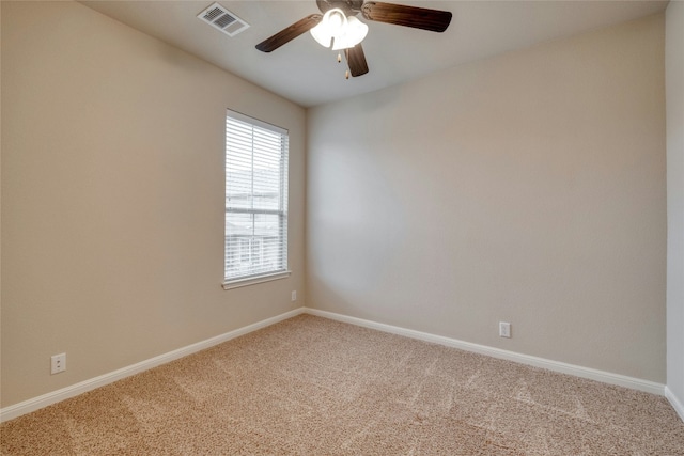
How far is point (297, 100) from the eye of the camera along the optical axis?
3.64 meters

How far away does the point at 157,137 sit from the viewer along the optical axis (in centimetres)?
246

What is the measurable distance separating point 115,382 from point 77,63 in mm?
2185

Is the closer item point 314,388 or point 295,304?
point 314,388

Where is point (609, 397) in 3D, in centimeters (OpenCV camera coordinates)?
(177, 112, 206)

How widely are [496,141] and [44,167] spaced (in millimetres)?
3251

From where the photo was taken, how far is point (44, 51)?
1896 millimetres

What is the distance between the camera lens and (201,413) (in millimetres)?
1857

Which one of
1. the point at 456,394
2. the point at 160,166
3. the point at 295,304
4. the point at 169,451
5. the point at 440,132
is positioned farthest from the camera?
the point at 295,304

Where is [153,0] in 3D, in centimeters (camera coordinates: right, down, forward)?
(-123, -149, 203)

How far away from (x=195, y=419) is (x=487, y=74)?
3.35m

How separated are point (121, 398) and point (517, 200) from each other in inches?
127

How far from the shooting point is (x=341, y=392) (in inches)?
83.0

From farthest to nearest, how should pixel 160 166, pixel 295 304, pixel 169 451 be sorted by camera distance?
pixel 295 304 > pixel 160 166 > pixel 169 451

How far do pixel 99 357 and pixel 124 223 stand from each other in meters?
0.94

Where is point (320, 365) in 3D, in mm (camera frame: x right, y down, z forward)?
(-176, 1107, 2498)

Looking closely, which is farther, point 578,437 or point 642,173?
point 642,173

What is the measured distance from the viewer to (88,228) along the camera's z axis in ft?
6.88

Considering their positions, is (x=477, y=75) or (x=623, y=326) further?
(x=477, y=75)

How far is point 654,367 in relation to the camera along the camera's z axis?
211cm

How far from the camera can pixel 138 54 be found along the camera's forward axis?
2.33m

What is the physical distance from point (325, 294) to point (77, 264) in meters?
2.36

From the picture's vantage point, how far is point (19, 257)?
5.97 ft
